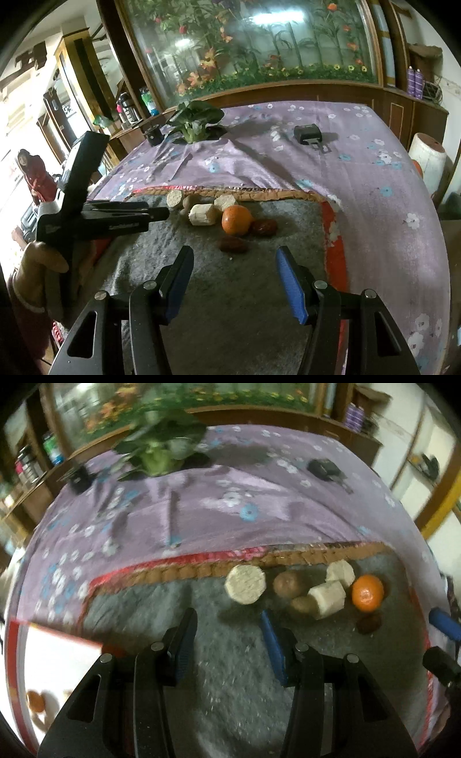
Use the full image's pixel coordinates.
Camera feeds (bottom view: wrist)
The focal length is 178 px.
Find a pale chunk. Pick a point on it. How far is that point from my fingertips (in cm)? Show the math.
Where the fingertips would meet: pixel (228, 617), depth ≈ 13.1 cm
Pale chunk: pixel (244, 583), depth ≈ 13.3 cm
Forward = object depth - fingertip depth = 13.3 - 13.1 = 0.2 cm
Right of the fingertips ≈ 1.3 cm
Down from the fingertips ≈ -2.6 cm
Straight-line distance = √(forward² + right² + down²) = √(0.2² + 1.3² + (-2.6)²) = 2.9 cm
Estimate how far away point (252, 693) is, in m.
0.11
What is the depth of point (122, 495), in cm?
23.8
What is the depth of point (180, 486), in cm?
22.6
